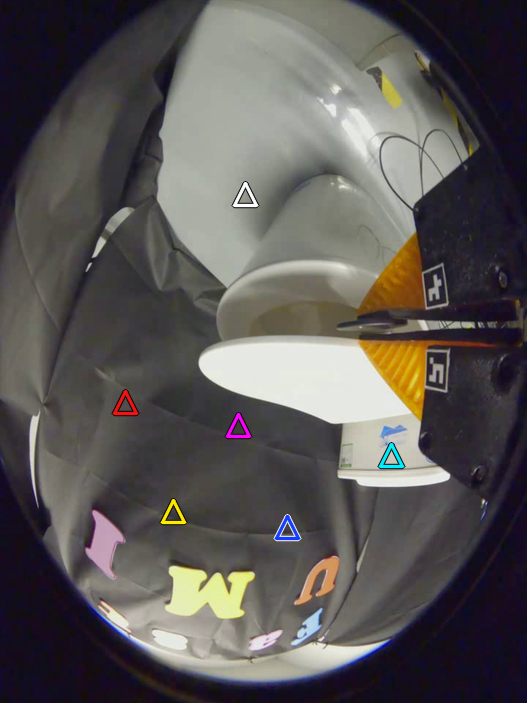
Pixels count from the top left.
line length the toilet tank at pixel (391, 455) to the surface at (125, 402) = 938 mm
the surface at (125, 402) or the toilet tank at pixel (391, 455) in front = The toilet tank at pixel (391, 455)
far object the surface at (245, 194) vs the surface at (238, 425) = The surface at (238, 425)
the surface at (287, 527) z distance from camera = 886 mm
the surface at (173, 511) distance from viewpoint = 661 mm
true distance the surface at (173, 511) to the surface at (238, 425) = 495 mm
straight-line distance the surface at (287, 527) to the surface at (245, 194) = 1325 mm
